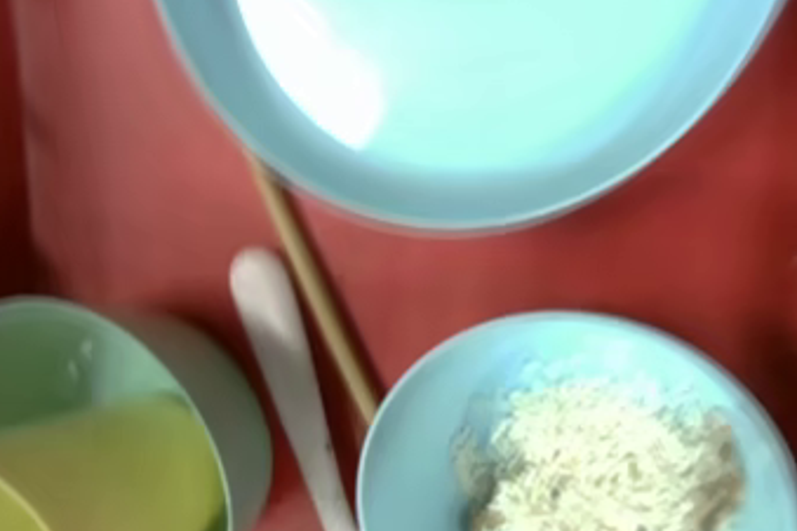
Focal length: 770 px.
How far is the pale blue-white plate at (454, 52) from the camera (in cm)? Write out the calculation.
True size ≈ 15.8 cm
Edge pixels: (186, 64), (741, 64)
Size in the image = 741 - 186 = 555 px
Distance from the camera = focal length * true size / size in the image = 770 * 15.8 / 555 = 21.9 cm
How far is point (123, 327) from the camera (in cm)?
23.0
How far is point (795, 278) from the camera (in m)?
0.217
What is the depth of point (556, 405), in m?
0.235
